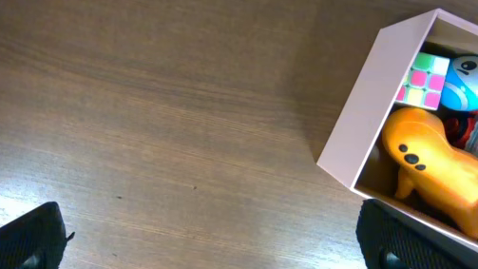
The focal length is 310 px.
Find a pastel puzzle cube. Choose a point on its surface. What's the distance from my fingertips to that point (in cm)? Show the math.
Where the fingertips would meet: pixel (213, 217), depth ≈ 9.5 cm
Pastel puzzle cube: pixel (419, 93), depth ≈ 32.9 cm
Forward = object depth - fingertip depth = 32.9 - 9.5 = 23.4 cm
Right of the fingertips ≈ 22.0 cm
Down from the fingertips ≈ -5.0 cm
Straight-line distance = √(forward² + right² + down²) = √(23.4² + 22.0² + (-5.0)²) = 32.5 cm
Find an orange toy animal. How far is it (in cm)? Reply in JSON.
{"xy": [443, 172], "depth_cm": 32.2}
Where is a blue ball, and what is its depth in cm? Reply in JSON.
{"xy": [474, 75], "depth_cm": 32.3}
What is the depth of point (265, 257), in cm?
40.1
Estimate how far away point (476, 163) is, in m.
0.316
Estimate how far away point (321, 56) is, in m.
0.385
